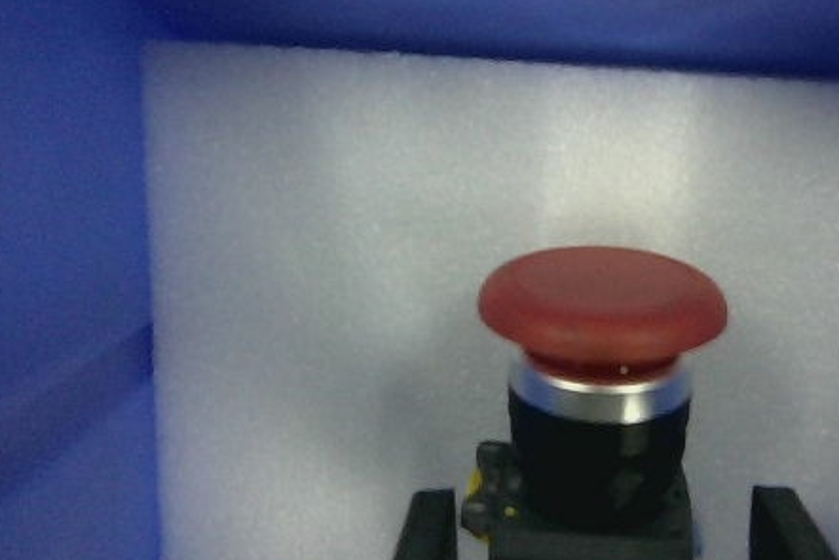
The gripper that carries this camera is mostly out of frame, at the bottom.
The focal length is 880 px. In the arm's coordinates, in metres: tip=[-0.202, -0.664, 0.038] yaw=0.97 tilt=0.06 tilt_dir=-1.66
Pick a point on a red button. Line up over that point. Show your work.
Red button: pixel (591, 310)
Going straight down, the gripper lands at: (602, 538)
Gap right in the picture: about -0.001 m
Gap up in the picture: about 0.048 m
Picture right, in the arm's axes = (cos(yaw), sin(yaw)) = (cos(0.97), sin(0.97)) = (0.565, 0.825)
Picture up, in the arm's axes = (-sin(yaw), cos(yaw)) = (-0.825, 0.565)
Move = gap right * picture right + gap up * picture up = -0.001 * (0.565, 0.825) + 0.048 * (-0.825, 0.565) = (-0.040, 0.026) m
New position = tip + move = (-0.202, -0.664) + (-0.040, 0.026) = (-0.242, -0.638) m
Distance to move = sqrt((-0.040)^2 + 0.026^2) = 0.048 m
Lined up to begin with (within 0.02 m)? 0.048 >= 0.02, so no
